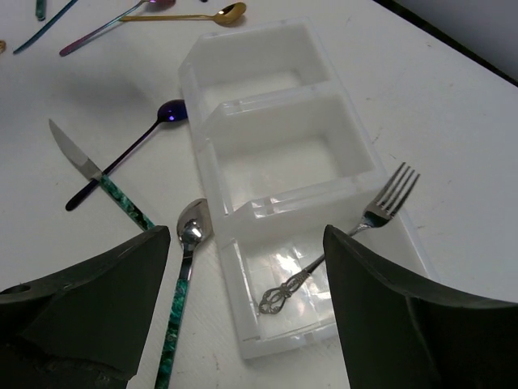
Robot, how far are your fingertips from the green-handled knife?
[a] 19.4 cm [b] 35.4 cm [c] 10.6 cm
[b]
Estimate how far the silver fork sits to the left or right of the gripper tips.
[a] 12.2 cm to the right [b] 12.2 cm to the left
[a]
How far does the TCP still need to travel forward to reach the level of the silver fork?
[a] 14.8 cm [b] 10.0 cm
[b]
